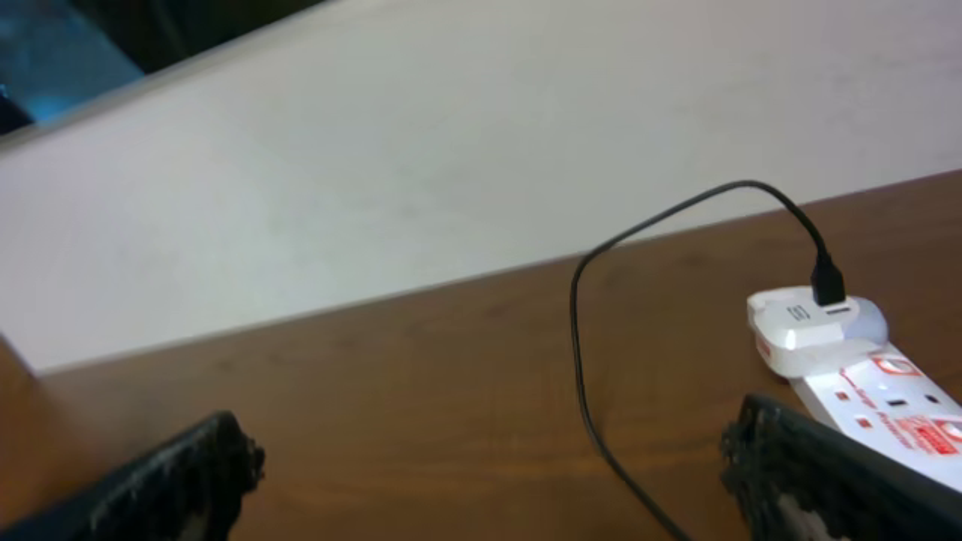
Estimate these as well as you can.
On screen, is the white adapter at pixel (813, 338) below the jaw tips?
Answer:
no
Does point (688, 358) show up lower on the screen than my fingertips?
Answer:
no
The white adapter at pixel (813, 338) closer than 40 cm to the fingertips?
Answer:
yes
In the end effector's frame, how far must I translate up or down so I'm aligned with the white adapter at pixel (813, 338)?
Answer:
down 9.3 cm
